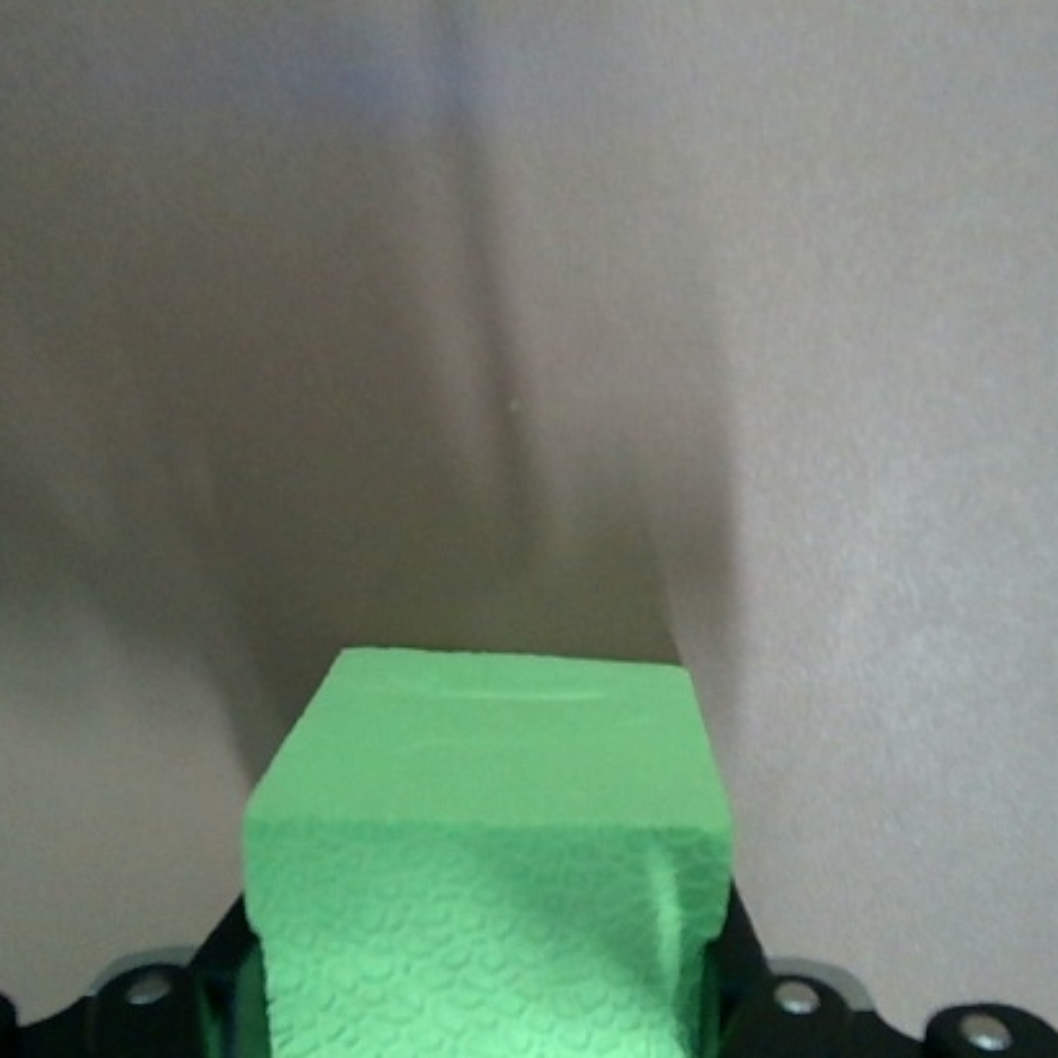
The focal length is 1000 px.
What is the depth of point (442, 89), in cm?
14.7
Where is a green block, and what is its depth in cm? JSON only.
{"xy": [489, 837], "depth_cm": 11.8}
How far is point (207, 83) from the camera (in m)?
0.148
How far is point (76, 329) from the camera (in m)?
0.159
